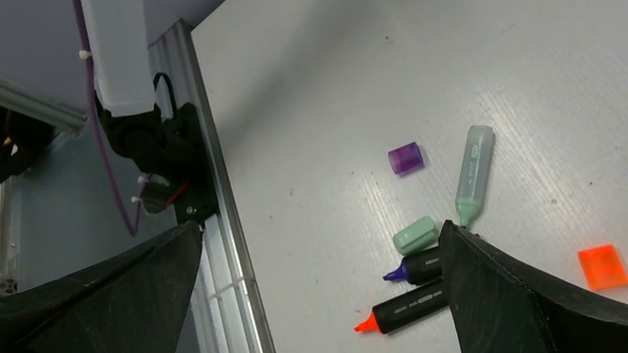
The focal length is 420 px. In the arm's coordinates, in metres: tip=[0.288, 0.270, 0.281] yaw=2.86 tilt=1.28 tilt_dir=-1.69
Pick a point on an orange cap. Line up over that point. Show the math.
Orange cap: pixel (600, 262)
Where the gripper would land: (481, 296)
Error right in the image ≈ 0.095 m
Error up in the image ≈ 0.020 m
Image right, in the arm's axes = (cos(yaw), sin(yaw)) = (cos(2.86), sin(2.86)) = (-0.961, 0.278)
Image up, in the arm's axes = (-sin(yaw), cos(yaw)) = (-0.278, -0.961)
Move = error right × image right + error up × image up = 0.095 × (-0.961, 0.278) + 0.020 × (-0.278, -0.961) = (-0.097, 0.007) m
Target = tip + move = (0.288, 0.270) + (-0.097, 0.007) = (0.191, 0.277) m
Distance to move = √((-0.097)² + 0.007²) = 0.097 m
Lined up already (within 0.02 m)? 0.097 ≥ 0.02, so no
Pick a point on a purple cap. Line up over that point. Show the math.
Purple cap: pixel (406, 157)
Where the gripper would land: (481, 296)
Error right in the image ≈ -0.055 m
Error up in the image ≈ 0.140 m
Image right, in the arm's axes = (cos(yaw), sin(yaw)) = (cos(2.86), sin(2.86)) = (-0.961, 0.278)
Image up, in the arm's axes = (-sin(yaw), cos(yaw)) = (-0.278, -0.961)
Move = error right × image right + error up × image up = -0.055 × (-0.961, 0.278) + 0.140 × (-0.278, -0.961) = (0.014, -0.150) m
Target = tip + move = (0.288, 0.270) + (0.014, -0.150) = (0.302, 0.120) m
Distance to move = √(0.014² + (-0.150)²) = 0.151 m
Lined up already (within 0.02 m)? 0.151 ≥ 0.02, so no
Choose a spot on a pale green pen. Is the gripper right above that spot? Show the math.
Pale green pen: pixel (470, 196)
Where the gripper would land: (481, 296)
Error right in the image ≈ 0.004 m
Error up in the image ≈ 0.088 m
Image right, in the arm's axes = (cos(yaw), sin(yaw)) = (cos(2.86), sin(2.86)) = (-0.961, 0.278)
Image up, in the arm's axes = (-sin(yaw), cos(yaw)) = (-0.278, -0.961)
Move = error right × image right + error up × image up = 0.004 × (-0.961, 0.278) + 0.088 × (-0.278, -0.961) = (-0.028, -0.083) m
Target = tip + move = (0.288, 0.270) + (-0.028, -0.083) = (0.260, 0.187) m
Distance to move = √((-0.028)² + (-0.083)²) = 0.088 m
Lined up (within 0.02 m)? 0.088 ≥ 0.02, so no
